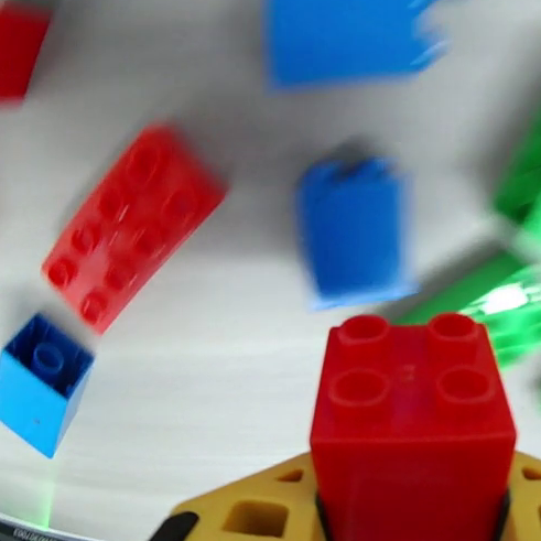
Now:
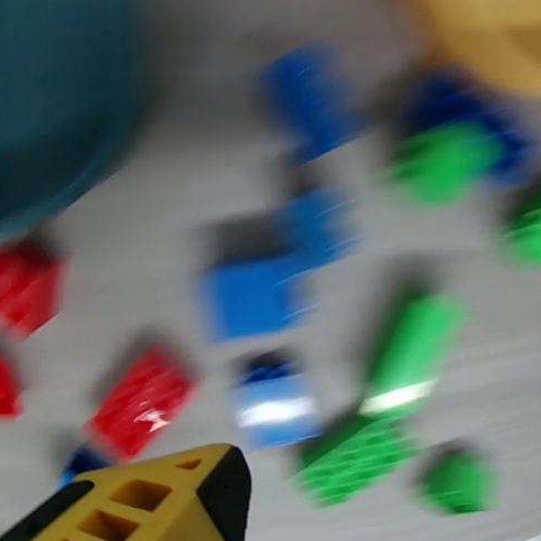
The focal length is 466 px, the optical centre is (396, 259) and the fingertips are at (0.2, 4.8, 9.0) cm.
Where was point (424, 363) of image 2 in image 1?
out of view
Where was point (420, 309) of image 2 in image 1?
out of view
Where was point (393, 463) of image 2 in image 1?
[529, 345]
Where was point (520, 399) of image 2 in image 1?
out of view
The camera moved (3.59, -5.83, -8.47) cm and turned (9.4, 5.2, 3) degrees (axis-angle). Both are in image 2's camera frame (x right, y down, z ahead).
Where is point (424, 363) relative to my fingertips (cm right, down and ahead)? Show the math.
Match in image 1: out of view, so can't triangulate
Depth ≈ 22.0 cm
Right of the camera = (x - centre x) · depth / focal length = (424 - 396) · 22.0 / 466 = 1.3 cm
Down from the camera = (y - centre y) · depth / focal length = (363 - 259) · 22.0 / 466 = 4.9 cm
From the fingertips = (right, down, depth) - fingertips = (1.3, 4.9, 22.0) - (0.2, 4.8, 9.0) = (1.1, 0.1, 13.0) cm
Between the fingers? no
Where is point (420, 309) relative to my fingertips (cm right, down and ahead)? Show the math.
Match in image 1: out of view, so can't triangulate
Depth ≈ 21.6 cm
Right of the camera = (x - centre x) · depth / focal length = (420 - 396) · 21.6 / 466 = 1.1 cm
Down from the camera = (y - centre y) · depth / focal length = (309 - 259) · 21.6 / 466 = 2.3 cm
From the fingertips = (right, down, depth) - fingertips = (1.1, 2.3, 21.6) - (0.2, 4.8, 9.0) = (0.9, -2.5, 12.6) cm
Between the fingers? no
